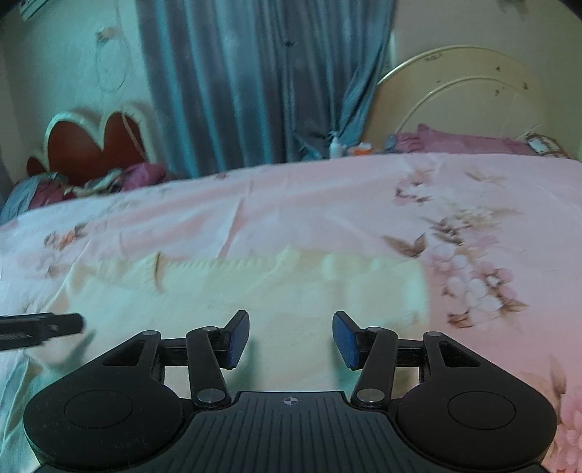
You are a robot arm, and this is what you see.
From the viewpoint, pixel (191, 166) is farther than pixel (329, 250) by approximately 1196 millimetres.
The distance between the lens and pixel (86, 116) is 1279 millimetres.
The depth of pixel (112, 325) is 217 millimetres.
The range from the camera to pixel (164, 321) is 216 millimetres.
Pixel (202, 356) sits 77 millimetres from the camera.
Pixel (261, 86) appears at a camera distance of 1191 millimetres.
